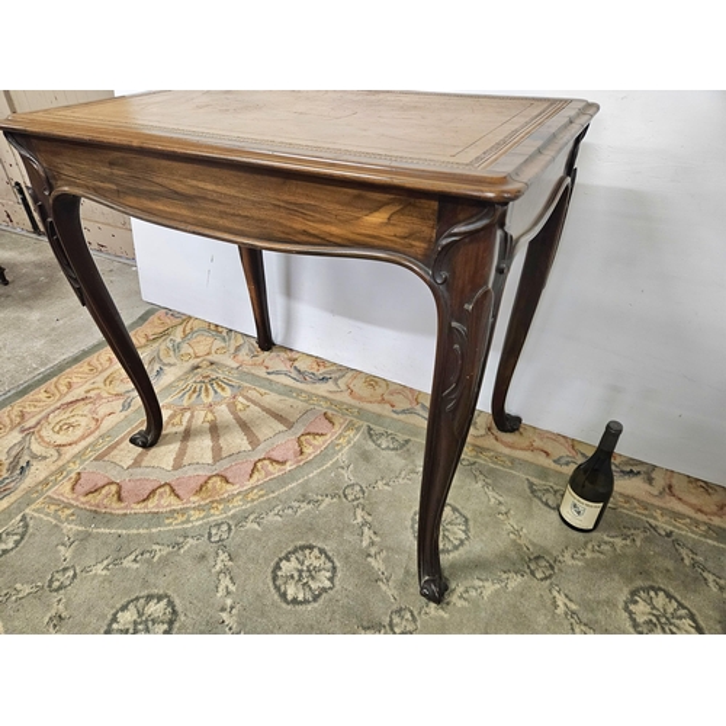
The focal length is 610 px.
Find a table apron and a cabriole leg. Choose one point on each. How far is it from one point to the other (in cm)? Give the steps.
Table apron: pixel (244, 202), depth: about 98.6 cm
Cabriole leg: pixel (456, 369), depth: about 95.9 cm
Difference in the image plane: about 43.0 cm
Depth difference = 98.6 - 95.9 = 2.7 cm
Distance = sqrt(difference in the image plane^2 + depth difference^2) = sqrt(43.0^2 + 2.7^2) = 43.1 cm
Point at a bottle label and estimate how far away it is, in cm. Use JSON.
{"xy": [580, 510], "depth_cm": 142.7}
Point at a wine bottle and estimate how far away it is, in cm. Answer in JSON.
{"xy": [591, 484], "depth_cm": 143.0}
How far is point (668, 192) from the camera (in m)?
1.302
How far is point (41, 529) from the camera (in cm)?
144.4
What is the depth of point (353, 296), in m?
1.839
